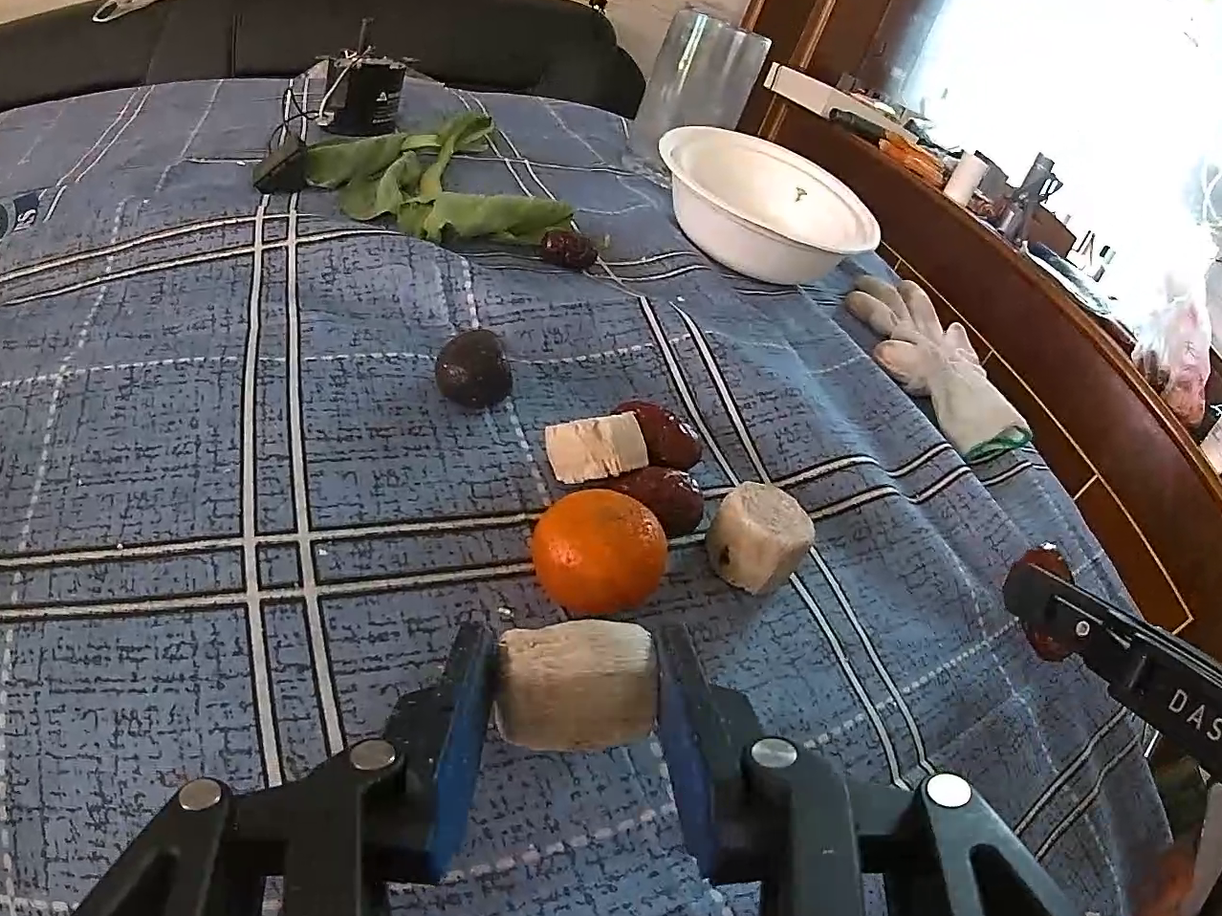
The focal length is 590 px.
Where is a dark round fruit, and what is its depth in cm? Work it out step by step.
Position in the image: (472, 368)
Edges: (460, 332), (482, 408)
Apparent size = √((482 - 460)² + (408 - 332)²) = 79 px
True size ≈ 2.6 cm
Depth = focal length × true size / apparent size = 590 × 2.6 / 79 = 19.4 cm
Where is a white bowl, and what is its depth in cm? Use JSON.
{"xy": [772, 203], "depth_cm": 36.7}
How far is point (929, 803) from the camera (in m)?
0.061
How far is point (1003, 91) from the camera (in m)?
0.654
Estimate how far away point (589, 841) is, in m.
0.110
